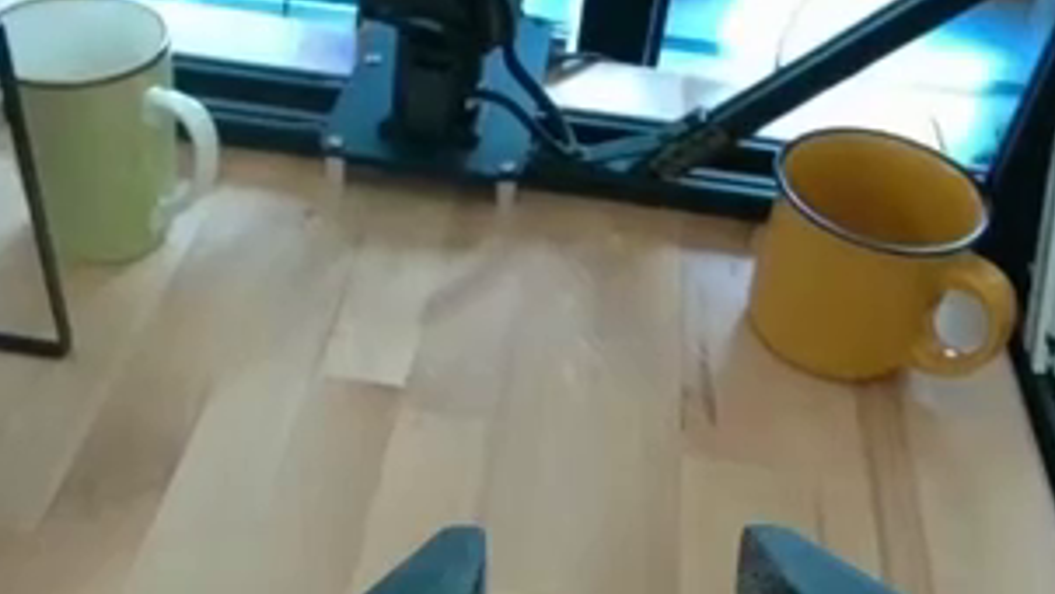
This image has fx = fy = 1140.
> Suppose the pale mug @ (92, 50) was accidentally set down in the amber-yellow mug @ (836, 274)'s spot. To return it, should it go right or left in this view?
left
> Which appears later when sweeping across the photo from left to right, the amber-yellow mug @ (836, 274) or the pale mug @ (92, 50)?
the amber-yellow mug
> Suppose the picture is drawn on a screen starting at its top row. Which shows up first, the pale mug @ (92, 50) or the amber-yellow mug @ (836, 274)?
the pale mug
